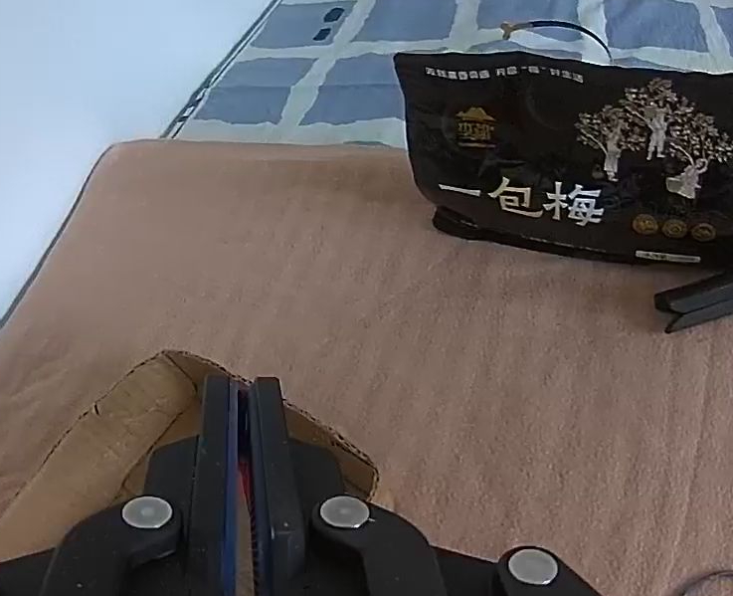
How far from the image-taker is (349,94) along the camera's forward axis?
1.971 ft

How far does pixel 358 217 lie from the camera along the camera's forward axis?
480 millimetres

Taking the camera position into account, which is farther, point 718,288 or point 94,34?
point 94,34

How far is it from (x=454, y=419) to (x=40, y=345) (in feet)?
1.11

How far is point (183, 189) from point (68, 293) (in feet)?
0.47

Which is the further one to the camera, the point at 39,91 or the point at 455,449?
the point at 39,91

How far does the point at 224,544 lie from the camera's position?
0.08 meters

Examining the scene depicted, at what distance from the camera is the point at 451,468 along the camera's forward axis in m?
0.35

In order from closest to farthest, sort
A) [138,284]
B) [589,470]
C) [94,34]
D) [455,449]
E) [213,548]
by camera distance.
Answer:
[213,548] → [589,470] → [455,449] → [138,284] → [94,34]

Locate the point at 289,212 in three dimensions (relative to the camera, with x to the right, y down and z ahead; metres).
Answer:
(-0.062, -0.070, 0.495)

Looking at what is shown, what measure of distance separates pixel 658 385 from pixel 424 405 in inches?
5.89

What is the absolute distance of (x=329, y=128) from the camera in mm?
572

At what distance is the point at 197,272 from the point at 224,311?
0.05 metres

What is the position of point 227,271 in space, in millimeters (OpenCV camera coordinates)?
(-109, -21, 473)

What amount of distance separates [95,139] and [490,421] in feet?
1.55

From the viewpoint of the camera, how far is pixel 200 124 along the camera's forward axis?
0.63 meters

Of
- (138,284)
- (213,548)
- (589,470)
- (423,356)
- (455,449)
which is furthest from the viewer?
(138,284)

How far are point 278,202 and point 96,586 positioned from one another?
1.507ft

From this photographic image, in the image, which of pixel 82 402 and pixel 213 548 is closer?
pixel 213 548

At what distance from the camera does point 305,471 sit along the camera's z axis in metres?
0.10

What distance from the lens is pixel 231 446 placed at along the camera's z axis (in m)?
0.10

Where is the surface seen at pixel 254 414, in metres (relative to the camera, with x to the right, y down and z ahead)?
(-0.020, 0.022, 0.111)

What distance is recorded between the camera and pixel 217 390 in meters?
0.11
